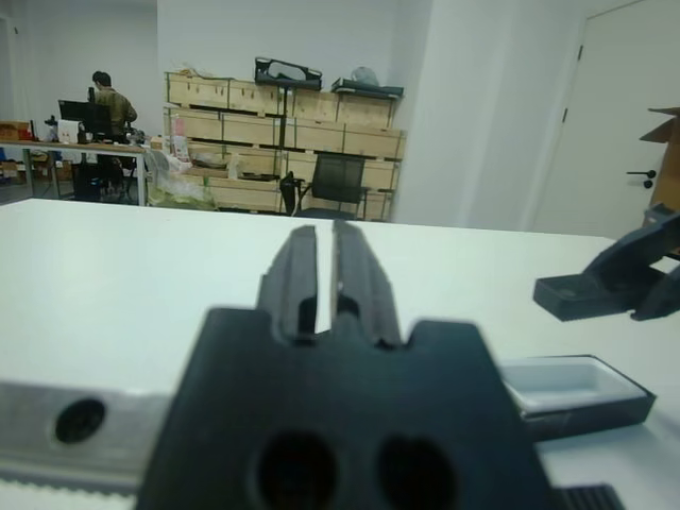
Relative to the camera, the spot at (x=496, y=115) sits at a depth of 2.54 m.
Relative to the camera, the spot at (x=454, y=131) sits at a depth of 2.54 m.
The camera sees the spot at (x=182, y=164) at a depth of 2.24 m.
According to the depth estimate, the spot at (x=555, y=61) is 2.48 m from the camera.
